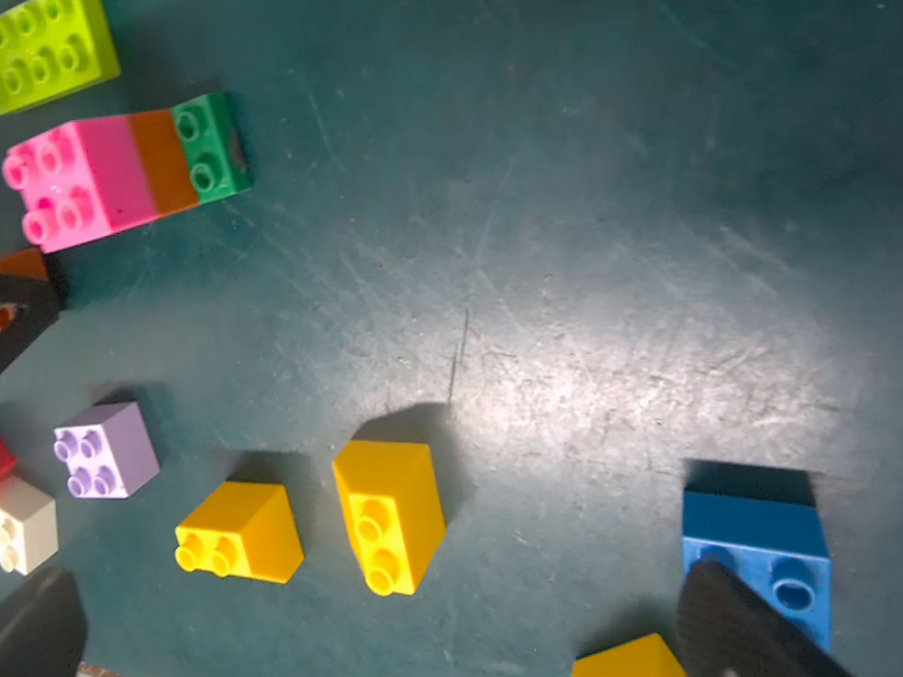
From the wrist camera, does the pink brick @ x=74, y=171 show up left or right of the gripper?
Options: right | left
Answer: left
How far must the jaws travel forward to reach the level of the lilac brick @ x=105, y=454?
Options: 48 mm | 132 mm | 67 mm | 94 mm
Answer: 132 mm
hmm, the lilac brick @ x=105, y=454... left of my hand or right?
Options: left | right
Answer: left
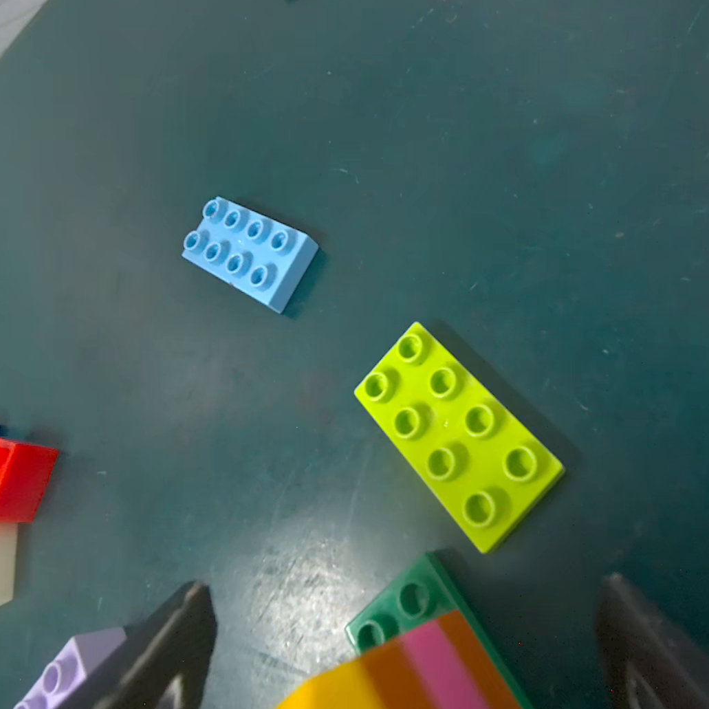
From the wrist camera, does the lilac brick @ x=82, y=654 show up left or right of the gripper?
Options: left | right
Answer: left
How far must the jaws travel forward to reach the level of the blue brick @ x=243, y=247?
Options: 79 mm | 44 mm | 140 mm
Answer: 140 mm
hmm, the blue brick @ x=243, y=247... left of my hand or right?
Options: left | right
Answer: left
